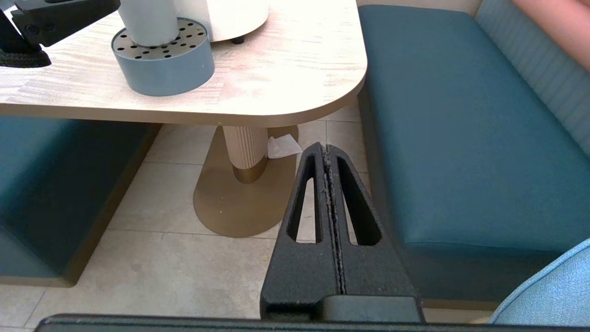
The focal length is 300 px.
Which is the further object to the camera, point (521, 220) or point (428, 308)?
point (428, 308)

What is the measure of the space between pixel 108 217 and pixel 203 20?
86.4 cm

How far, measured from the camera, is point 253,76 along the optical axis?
0.413 m

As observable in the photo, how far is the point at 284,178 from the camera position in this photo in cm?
117.9

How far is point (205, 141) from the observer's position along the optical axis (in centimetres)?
130.9

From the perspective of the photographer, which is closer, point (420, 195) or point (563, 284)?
point (563, 284)

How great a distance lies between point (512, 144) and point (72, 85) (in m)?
0.867

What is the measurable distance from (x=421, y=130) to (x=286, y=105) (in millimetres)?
496

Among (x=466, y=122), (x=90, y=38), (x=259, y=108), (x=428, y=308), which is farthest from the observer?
(x=428, y=308)

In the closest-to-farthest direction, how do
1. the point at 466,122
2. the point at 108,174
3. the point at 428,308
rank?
the point at 466,122, the point at 428,308, the point at 108,174

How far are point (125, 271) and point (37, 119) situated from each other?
501 mm

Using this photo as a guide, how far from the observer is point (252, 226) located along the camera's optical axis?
1.044m

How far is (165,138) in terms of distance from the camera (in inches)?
51.84

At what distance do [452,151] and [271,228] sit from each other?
0.623 meters

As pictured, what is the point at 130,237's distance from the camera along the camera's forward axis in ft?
3.309

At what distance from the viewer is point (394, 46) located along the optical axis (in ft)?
3.413

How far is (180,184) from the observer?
1.161 m

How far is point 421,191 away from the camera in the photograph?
2.026ft

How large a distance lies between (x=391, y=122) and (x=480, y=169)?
236mm

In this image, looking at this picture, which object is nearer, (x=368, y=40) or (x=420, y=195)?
(x=420, y=195)

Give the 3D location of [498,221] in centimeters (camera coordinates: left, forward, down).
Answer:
(-39.8, 57.9, 10.3)

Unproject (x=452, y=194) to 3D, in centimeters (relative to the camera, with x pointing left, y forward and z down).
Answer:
(-32.2, 60.9, 5.3)

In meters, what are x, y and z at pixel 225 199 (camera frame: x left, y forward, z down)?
(0.260, 1.114, 0.117)
